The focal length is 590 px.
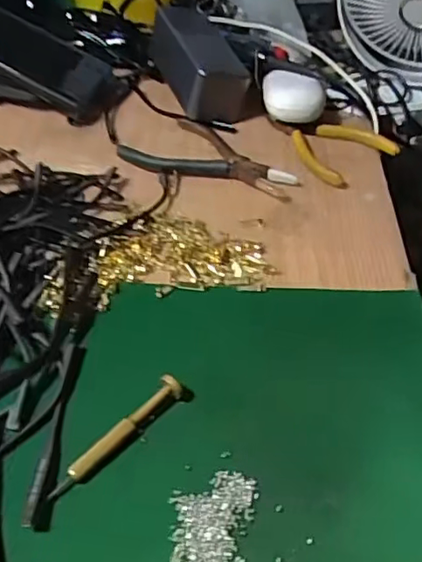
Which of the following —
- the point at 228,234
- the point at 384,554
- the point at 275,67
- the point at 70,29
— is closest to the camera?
the point at 384,554

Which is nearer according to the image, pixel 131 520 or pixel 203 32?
pixel 131 520

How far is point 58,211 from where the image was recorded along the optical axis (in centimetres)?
44.4

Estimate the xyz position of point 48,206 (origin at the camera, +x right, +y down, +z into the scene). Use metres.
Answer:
(-0.120, -0.055, 0.445)

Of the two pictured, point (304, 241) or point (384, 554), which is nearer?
point (384, 554)

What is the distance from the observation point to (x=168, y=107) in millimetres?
573

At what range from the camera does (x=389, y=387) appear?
0.345m

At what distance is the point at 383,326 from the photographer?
0.381m

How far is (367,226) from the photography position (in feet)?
1.495

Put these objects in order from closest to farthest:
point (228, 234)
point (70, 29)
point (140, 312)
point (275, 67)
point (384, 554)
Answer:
point (384, 554) < point (140, 312) < point (228, 234) < point (275, 67) < point (70, 29)

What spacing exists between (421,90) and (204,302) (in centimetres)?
35.5

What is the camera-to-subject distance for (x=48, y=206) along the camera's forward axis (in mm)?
445

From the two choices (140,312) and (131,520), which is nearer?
(131,520)

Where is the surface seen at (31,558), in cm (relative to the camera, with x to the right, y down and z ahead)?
(-8.4, 13.1, 27.9)

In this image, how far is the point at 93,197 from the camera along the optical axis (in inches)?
18.88

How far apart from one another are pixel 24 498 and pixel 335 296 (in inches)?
9.02

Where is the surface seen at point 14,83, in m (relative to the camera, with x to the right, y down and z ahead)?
(-0.184, -0.185, 0.568)

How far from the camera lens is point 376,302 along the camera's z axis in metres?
0.398

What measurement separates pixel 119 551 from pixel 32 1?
608 mm

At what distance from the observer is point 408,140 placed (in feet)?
1.946

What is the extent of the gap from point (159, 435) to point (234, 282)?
0.412 feet

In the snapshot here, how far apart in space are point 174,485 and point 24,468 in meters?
0.077

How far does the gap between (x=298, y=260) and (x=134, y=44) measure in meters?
0.379
